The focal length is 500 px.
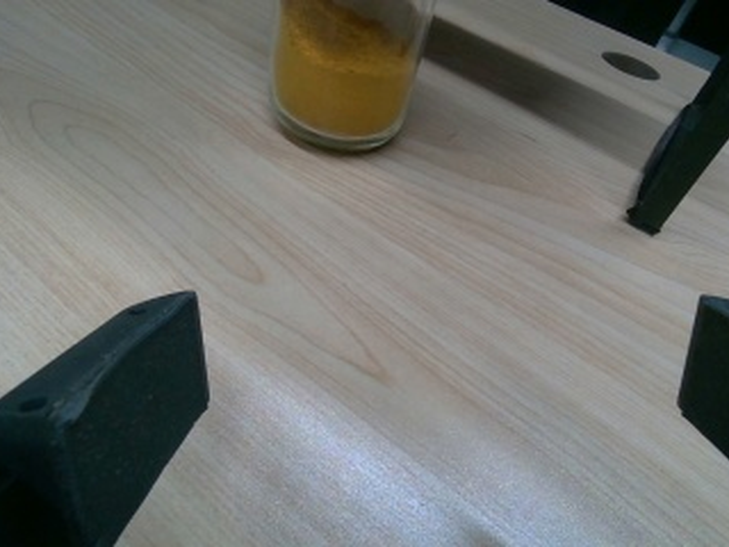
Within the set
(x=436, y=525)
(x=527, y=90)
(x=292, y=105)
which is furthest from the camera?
(x=527, y=90)

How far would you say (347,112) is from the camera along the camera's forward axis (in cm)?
16.3

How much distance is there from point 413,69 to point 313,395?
0.115 metres

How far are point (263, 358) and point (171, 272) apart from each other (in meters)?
0.034

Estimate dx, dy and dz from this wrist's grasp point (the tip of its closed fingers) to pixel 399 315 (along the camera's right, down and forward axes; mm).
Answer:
(-7, 5, 19)

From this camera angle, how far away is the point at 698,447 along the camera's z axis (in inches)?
4.62

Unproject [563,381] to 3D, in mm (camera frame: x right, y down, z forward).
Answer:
(52, 28, 125)

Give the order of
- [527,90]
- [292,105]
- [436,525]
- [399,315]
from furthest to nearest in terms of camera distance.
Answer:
[527,90]
[292,105]
[399,315]
[436,525]

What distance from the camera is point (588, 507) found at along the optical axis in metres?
0.103

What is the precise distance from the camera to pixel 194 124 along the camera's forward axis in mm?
175

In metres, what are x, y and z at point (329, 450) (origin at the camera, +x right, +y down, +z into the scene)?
(-0.007, 0.036, 0.102)

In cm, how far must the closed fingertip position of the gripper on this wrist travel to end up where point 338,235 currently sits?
4.7

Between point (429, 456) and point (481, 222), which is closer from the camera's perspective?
point (429, 456)

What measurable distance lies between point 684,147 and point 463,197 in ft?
0.247

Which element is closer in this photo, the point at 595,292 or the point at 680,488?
the point at 680,488

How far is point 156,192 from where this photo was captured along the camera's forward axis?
0.481 feet

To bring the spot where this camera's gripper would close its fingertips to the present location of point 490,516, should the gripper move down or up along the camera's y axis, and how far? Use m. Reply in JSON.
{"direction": "down", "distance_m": 0.043}

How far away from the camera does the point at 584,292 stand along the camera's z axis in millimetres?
150

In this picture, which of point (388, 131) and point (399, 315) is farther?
point (388, 131)

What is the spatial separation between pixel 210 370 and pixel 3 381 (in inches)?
1.51

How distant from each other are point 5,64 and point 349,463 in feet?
0.596

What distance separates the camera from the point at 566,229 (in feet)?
0.564

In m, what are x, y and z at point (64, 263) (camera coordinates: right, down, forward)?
(-0.072, -0.002, 0.124)

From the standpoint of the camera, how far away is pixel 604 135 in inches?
9.14

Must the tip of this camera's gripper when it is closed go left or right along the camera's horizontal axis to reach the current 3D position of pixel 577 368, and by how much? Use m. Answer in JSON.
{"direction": "right", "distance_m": 0.040}

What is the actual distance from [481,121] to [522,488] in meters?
0.161

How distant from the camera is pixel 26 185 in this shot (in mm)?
139
